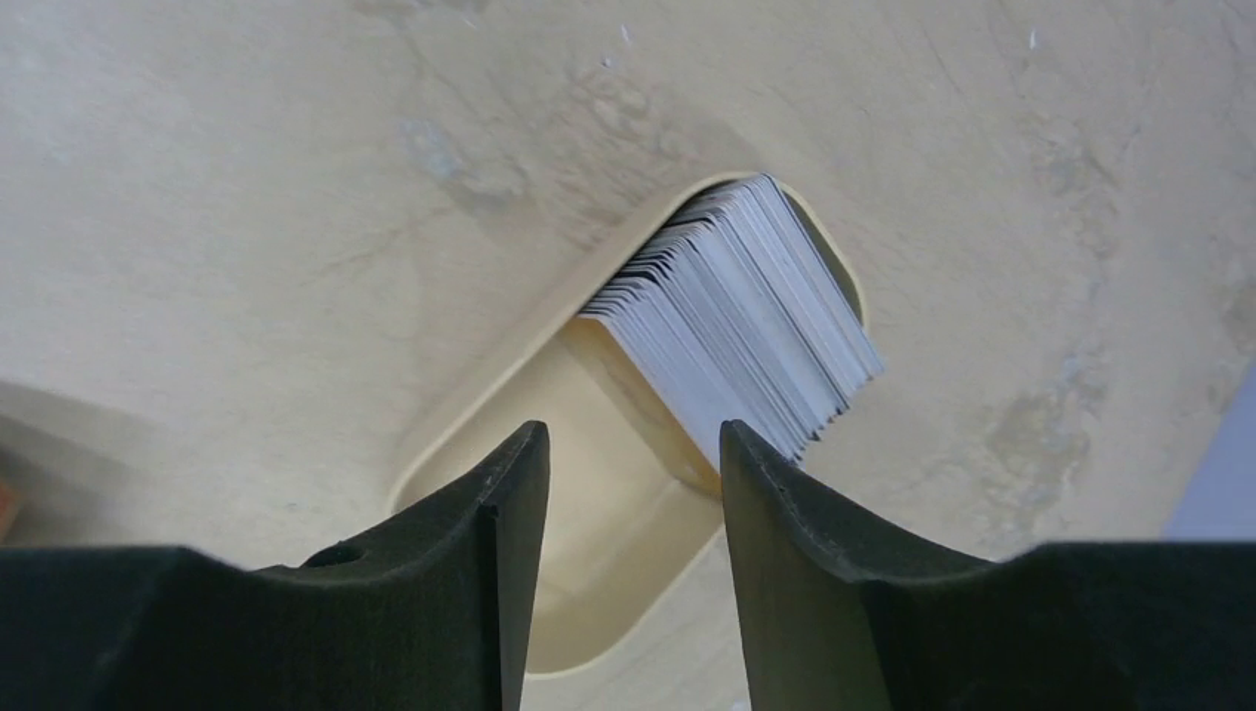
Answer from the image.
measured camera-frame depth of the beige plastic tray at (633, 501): 270 millimeters
